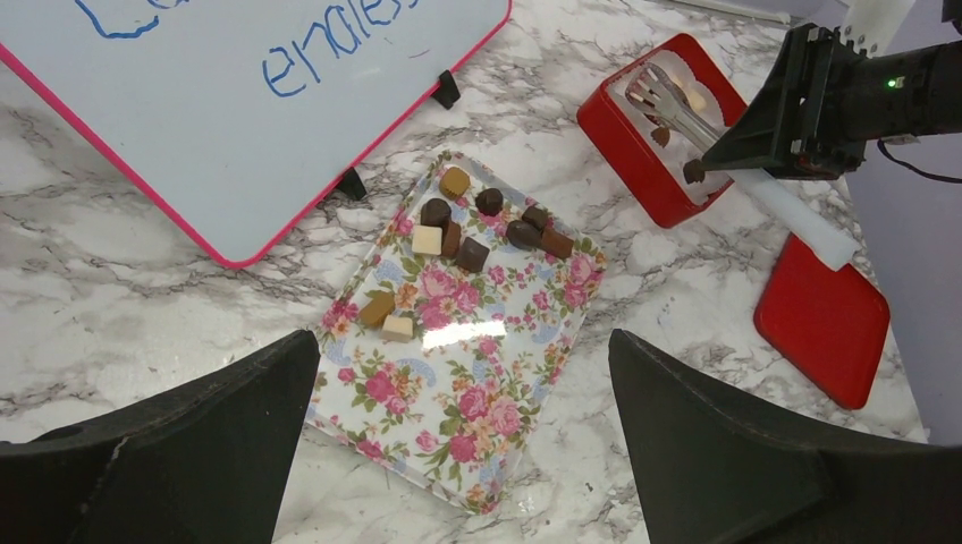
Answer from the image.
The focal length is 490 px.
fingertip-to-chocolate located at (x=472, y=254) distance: 321mm
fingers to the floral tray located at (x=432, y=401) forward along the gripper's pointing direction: 118mm
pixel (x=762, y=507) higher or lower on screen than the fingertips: lower
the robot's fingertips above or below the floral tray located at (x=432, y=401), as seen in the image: above
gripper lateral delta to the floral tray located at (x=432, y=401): left: 39mm
